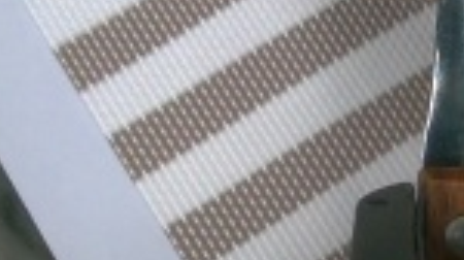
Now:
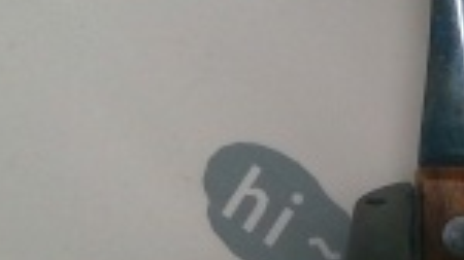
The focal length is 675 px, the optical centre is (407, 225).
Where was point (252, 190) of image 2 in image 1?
out of view
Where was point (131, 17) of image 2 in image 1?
out of view
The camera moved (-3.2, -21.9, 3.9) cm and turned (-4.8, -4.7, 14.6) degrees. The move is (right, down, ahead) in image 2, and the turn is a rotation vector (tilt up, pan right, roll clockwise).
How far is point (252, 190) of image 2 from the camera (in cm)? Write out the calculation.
Match in image 1: out of view, so can't triangulate
Depth by eye ≈ 11.4 cm
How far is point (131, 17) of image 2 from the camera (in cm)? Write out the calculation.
Match in image 1: out of view, so can't triangulate
Depth by eye ≈ 11.7 cm
